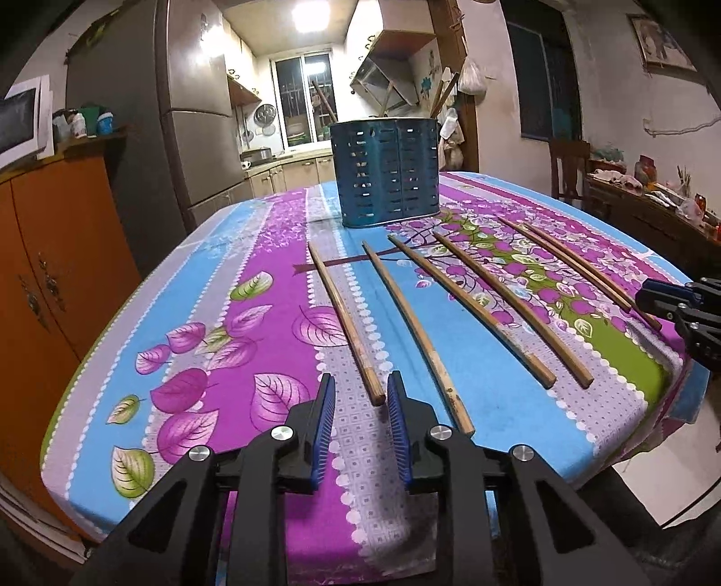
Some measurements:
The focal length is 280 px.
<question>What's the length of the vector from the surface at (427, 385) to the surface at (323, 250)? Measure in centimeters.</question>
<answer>Roughly 21.0 cm.</answer>
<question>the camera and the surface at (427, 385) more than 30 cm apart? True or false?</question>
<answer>False.</answer>
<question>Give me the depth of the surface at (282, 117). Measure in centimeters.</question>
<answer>I'd say 289.6 cm.</answer>
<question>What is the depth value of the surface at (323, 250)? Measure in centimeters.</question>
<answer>30.4 cm or so.</answer>
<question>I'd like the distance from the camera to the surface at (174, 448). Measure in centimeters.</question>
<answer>Roughly 11.3 cm from the viewpoint.</answer>
